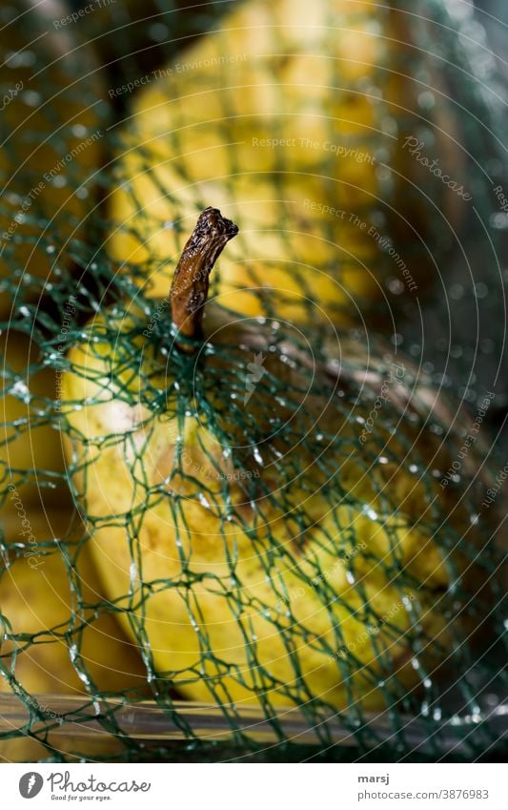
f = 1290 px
### how far away is the surface at <268, 30> from the camera in this shot
A rough figure will do. Answer in a sentence.
Looking through the camera, the surface at <268, 30> is about 286 millimeters away.

### Distance, the yellow pear at <260, 498> to the surface at <268, 30>? A rough figure will do. Answer in a sentence.
A straight line from the yellow pear at <260, 498> to the surface at <268, 30> would be 121 millimeters long.

### The yellow pear at <260, 498> — depth? A rough figure will do. Answer in a sentence.
The camera depth at the yellow pear at <260, 498> is 216 millimeters.

